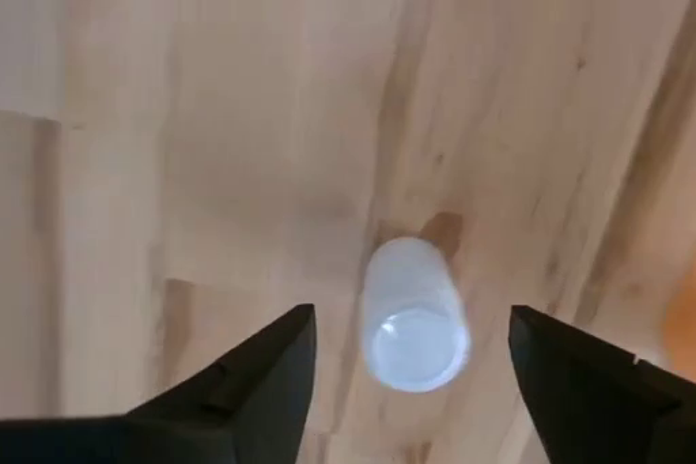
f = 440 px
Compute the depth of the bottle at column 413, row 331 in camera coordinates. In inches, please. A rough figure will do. The camera is 5in from the bottle at column 413, row 331.
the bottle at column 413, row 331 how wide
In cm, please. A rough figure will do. Around 3cm across.
